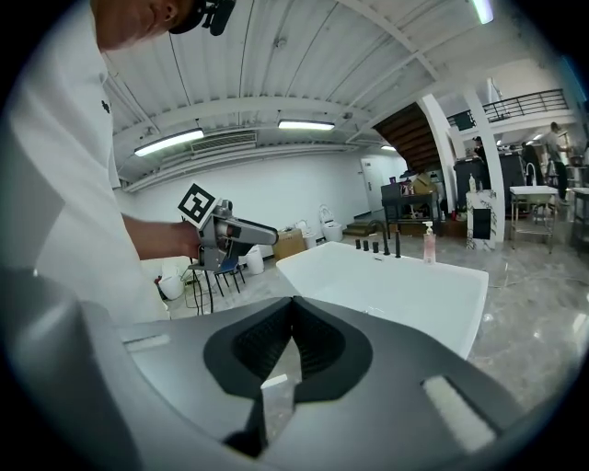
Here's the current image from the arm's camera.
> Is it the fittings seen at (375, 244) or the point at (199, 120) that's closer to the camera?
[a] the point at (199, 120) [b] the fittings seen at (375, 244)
b
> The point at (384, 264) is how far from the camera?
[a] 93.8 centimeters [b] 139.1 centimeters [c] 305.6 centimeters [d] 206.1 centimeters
a
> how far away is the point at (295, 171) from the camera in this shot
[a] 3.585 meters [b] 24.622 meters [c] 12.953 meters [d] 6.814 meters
a
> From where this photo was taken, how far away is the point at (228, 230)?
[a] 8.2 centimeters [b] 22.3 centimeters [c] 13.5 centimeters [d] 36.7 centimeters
b
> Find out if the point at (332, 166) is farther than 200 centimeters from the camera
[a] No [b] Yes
b
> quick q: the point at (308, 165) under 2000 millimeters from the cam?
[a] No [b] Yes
a
